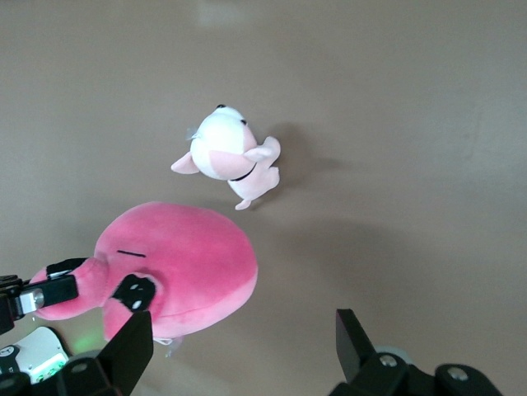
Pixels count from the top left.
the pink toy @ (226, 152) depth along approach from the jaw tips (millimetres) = 319
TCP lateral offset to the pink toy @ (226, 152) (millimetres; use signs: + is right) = -44
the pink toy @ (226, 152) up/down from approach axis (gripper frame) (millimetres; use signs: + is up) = 93
